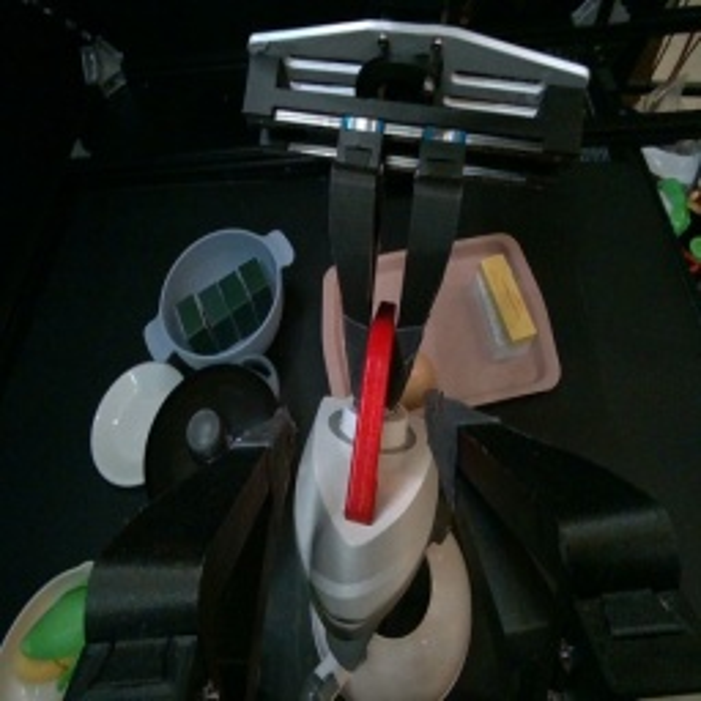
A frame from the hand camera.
line length the surface at (x=242, y=360) to the surface at (x=67, y=507) = 20 centimetres
line length the surface at (x=658, y=288) to the surface at (x=625, y=236) = 6 centimetres
line length the surface at (x=234, y=160) to the surface at (x=261, y=395) = 31 centimetres
range to the surface at (x=195, y=143) = 60 centimetres
